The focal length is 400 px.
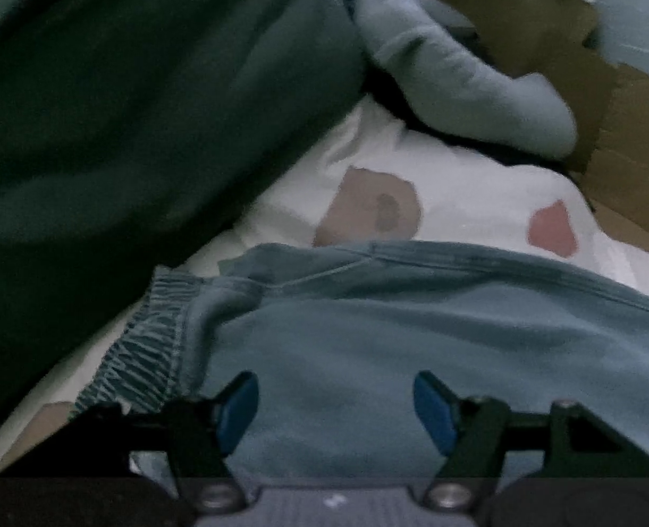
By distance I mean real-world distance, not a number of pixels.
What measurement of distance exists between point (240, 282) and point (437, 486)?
0.226 m

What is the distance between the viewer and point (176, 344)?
23.4 centimetres

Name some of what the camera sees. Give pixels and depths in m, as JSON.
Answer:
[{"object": "dark green cloth", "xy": [100, 99], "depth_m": 0.224}, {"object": "denim", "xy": [445, 327], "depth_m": 0.255}]

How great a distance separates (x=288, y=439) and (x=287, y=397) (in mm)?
25

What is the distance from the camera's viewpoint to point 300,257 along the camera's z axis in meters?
0.288

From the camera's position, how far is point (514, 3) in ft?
1.384

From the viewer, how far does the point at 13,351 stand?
8.42 inches

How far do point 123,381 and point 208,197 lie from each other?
0.158m

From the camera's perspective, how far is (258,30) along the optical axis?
292 millimetres

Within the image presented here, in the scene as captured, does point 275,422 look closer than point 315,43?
Yes

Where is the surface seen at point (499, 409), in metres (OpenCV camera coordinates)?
(0.045, 0.037, 0.090)

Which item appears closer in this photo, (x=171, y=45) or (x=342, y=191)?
(x=171, y=45)

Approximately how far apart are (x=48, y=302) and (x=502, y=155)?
1.406 feet

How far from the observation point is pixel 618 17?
1.357 feet

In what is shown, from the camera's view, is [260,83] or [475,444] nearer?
[475,444]

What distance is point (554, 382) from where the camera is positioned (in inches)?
8.80

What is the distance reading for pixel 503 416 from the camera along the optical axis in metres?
0.086

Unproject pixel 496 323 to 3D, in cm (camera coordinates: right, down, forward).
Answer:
(11.8, 4.0, 25.4)
